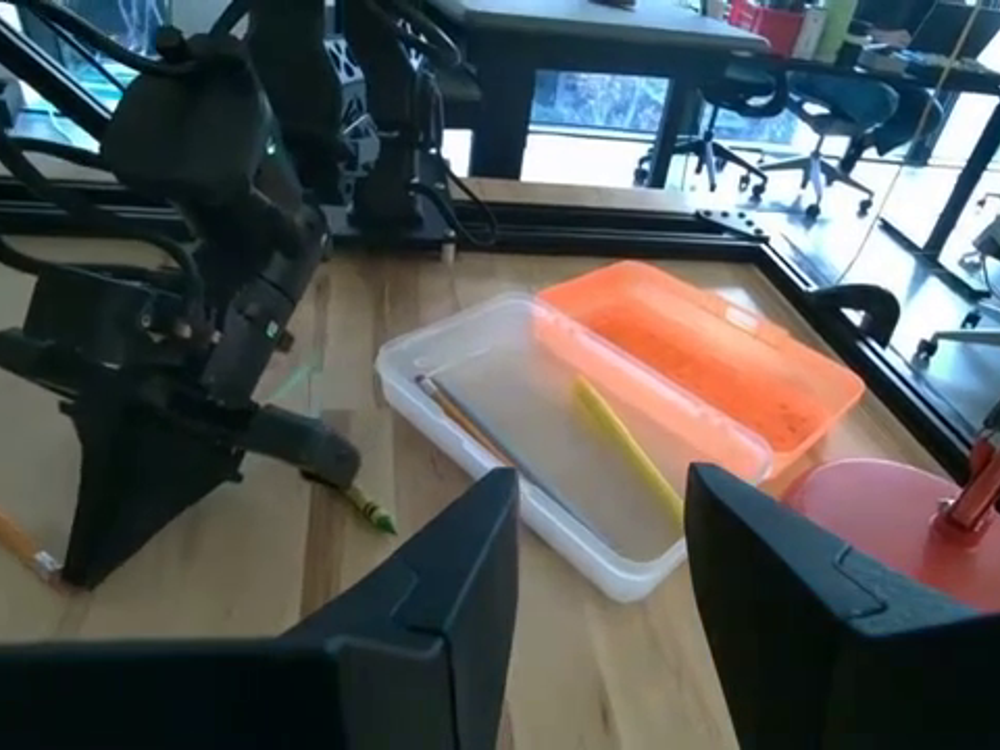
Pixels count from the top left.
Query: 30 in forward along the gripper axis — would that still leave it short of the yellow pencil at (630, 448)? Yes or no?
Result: no
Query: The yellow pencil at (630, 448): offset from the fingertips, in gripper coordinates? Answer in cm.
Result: right: 4.5 cm; down: 13.0 cm; forward: 27.5 cm
